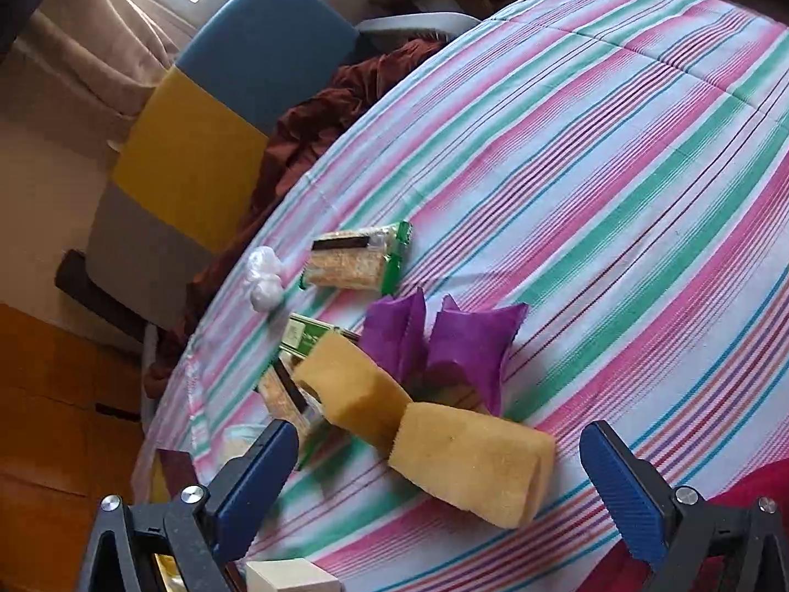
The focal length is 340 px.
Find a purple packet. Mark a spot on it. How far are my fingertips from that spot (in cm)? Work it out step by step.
Where the fingertips would meet: pixel (440, 415), depth ≈ 12.9 cm
Purple packet: pixel (468, 348), depth ≈ 15.9 cm
Ahead = object depth − fingertip depth = 15.9 − 12.9 = 3.0 cm
Right of the fingertips ≈ 1.3 cm
Down from the fingertips ≈ -2.4 cm
Distance = √(ahead² + right² + down²) = √(3.0² + 1.3² + (-2.4)²) = 4.1 cm
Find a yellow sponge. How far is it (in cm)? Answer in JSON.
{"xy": [490, 467], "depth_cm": 11.2}
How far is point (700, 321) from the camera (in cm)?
13.0
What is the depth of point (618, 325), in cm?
15.3
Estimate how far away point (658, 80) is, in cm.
17.4
